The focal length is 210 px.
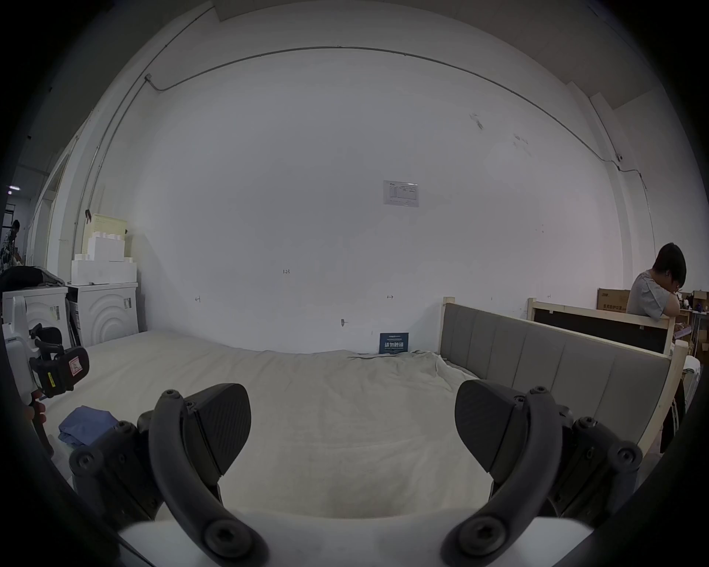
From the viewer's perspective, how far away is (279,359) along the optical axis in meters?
1.002

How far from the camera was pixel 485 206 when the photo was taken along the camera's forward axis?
124.0 centimetres

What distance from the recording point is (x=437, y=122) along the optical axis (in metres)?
1.204

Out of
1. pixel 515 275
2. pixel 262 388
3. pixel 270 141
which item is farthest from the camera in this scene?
pixel 515 275

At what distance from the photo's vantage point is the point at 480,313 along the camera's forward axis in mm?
788

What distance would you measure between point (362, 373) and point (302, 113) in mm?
1703

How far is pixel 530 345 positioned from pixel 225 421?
0.722 m

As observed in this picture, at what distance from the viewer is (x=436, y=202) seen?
122.3 centimetres

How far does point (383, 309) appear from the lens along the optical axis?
4.016ft

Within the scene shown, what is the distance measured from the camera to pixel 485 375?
2.173 feet

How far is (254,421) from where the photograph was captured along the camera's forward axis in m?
0.490

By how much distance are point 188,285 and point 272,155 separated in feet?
3.446

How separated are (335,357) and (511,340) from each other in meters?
0.854

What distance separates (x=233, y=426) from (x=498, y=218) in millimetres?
1701

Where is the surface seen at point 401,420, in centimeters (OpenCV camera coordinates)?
(14.1, 41.2, 53.9)

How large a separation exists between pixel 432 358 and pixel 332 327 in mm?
594

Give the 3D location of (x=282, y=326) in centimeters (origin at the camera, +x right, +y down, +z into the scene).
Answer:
(-43.2, 25.1, 119.0)

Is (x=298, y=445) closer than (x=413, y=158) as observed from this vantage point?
Yes

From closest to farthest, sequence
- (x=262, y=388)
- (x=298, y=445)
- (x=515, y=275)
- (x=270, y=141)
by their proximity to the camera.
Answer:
(x=298, y=445) < (x=262, y=388) < (x=270, y=141) < (x=515, y=275)

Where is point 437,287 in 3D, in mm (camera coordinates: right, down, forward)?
(512, 23, 1239)

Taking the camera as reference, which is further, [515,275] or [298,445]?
[515,275]

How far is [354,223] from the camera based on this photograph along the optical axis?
3.944 ft

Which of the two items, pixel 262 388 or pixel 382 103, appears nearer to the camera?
pixel 262 388
